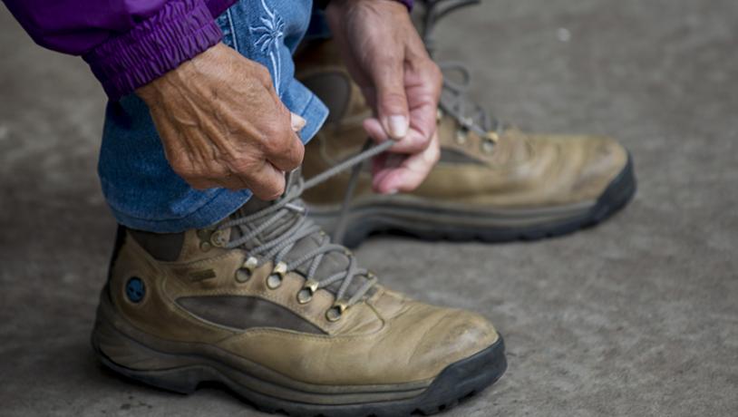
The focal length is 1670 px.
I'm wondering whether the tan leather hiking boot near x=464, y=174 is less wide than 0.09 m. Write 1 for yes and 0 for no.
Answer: 0
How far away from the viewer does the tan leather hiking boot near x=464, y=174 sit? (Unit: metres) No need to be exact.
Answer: 1.2 m
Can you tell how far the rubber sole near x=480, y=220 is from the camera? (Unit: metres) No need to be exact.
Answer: 1.3 m
